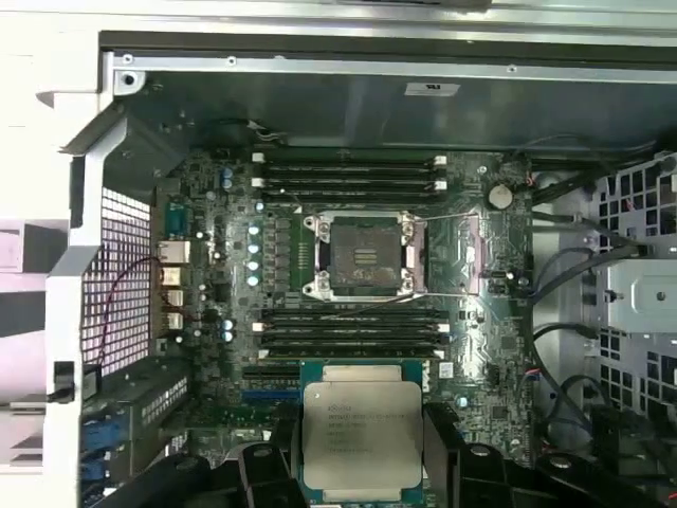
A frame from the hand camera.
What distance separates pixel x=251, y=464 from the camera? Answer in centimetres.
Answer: 10.2 cm
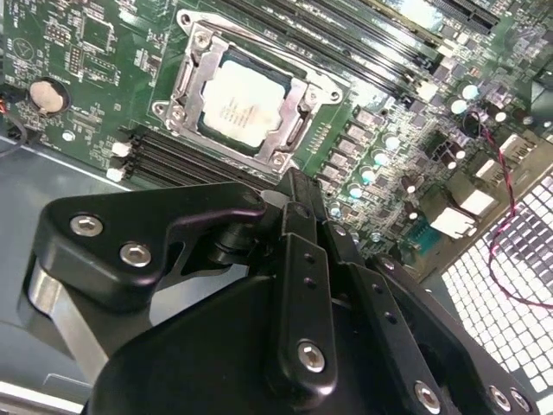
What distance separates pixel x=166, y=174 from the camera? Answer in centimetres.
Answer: 24.4 cm
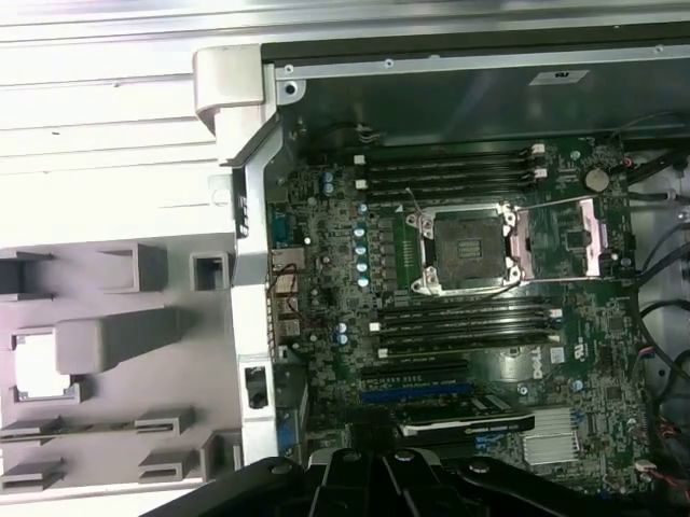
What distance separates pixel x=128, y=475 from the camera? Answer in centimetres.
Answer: 35.8 cm
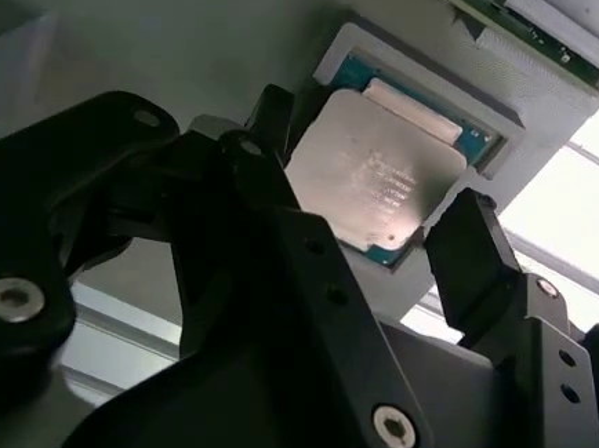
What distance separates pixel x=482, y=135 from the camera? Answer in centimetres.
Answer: 14.3 cm
